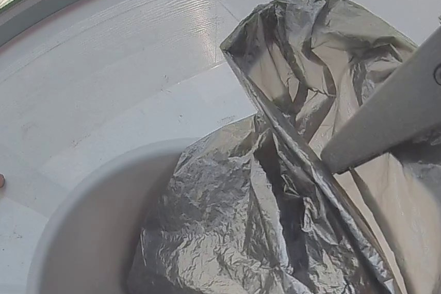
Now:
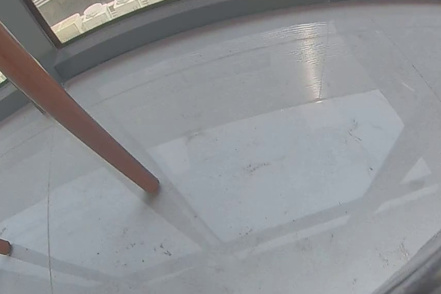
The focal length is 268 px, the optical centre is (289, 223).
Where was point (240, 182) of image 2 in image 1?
[67, 157]
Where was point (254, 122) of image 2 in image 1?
[76, 100]
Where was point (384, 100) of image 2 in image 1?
[197, 50]
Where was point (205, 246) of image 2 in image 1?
[46, 221]
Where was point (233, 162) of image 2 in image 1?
[61, 141]
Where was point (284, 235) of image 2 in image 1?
hidden
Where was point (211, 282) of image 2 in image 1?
hidden
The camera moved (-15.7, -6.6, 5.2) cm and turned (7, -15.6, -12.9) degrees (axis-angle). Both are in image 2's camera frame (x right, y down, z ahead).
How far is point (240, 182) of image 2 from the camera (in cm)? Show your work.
In image 1: (67, 157)
Lens distortion: too large to triangulate
Depth ≈ 41.4 cm
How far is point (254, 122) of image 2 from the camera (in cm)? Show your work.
In image 1: (76, 100)
Lens distortion: too large to triangulate
Depth ≈ 45.0 cm
